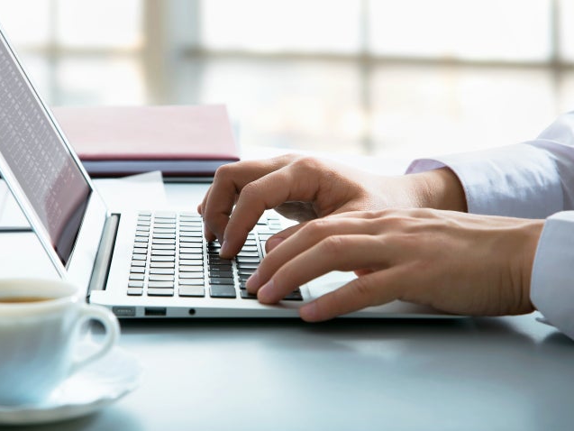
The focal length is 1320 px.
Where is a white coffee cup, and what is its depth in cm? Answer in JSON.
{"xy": [23, 336], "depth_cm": 63.5}
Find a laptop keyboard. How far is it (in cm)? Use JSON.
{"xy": [193, 259], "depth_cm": 85.0}
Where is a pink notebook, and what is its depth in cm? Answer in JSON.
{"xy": [113, 141], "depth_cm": 120.9}
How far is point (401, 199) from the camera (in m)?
0.919
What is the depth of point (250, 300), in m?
0.773
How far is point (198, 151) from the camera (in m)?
1.173
